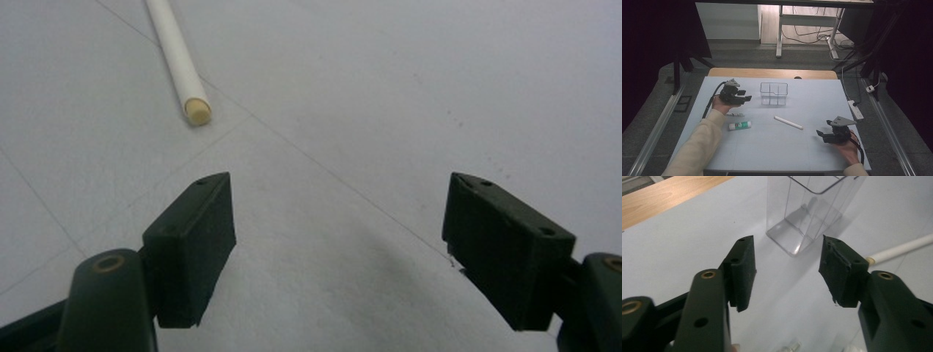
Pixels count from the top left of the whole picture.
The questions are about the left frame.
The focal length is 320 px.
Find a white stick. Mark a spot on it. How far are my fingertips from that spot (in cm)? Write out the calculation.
Where the fingertips would meet: at (336, 194), depth ≈ 11.2 cm
White stick: at (175, 59), depth ≈ 16.8 cm
Ahead = object depth - fingertip depth = 16.8 - 11.2 = 5.6 cm
Right of the fingertips ≈ -8.0 cm
Down from the fingertips ≈ -6.8 cm
Distance = √(ahead² + right² + down²) = √(5.6² + (-8.0)² + (-6.8)²) = 11.9 cm
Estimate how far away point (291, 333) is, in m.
0.109
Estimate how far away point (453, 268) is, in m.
0.125
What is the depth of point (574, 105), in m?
0.182
